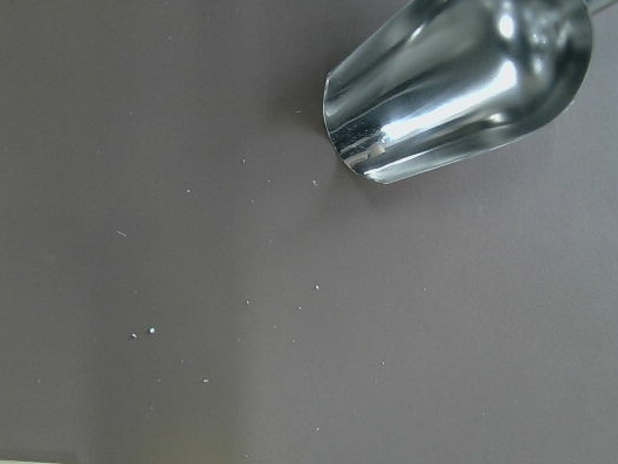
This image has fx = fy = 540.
How far does the metal scoop @ (460, 70) lie from the point of view of this shot, in centimetres?
About 30.2 centimetres
How far into the scene is point (111, 436), counting from the camera, in centimetres?
About 33.4 centimetres
How far does the metal scoop @ (460, 70) sit from point (125, 335), in centimetres?
About 25.1 centimetres
how far between point (344, 402) and point (111, 436)
Report lengths in centimetres.
About 14.4 centimetres
